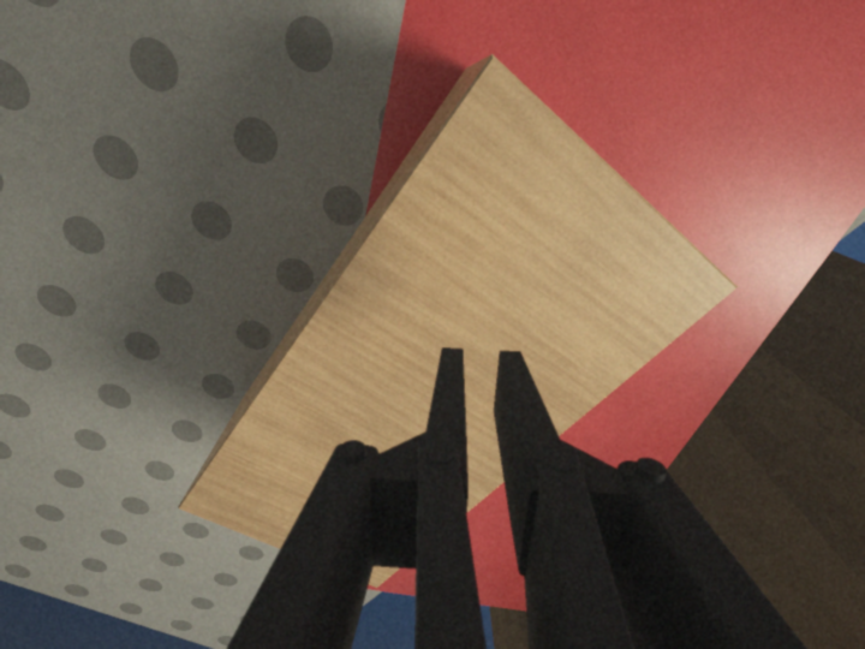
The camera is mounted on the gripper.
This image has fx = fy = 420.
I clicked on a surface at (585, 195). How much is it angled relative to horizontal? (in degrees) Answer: 0
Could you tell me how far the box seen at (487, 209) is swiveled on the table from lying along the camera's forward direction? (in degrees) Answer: 38
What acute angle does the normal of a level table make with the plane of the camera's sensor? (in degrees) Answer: 61
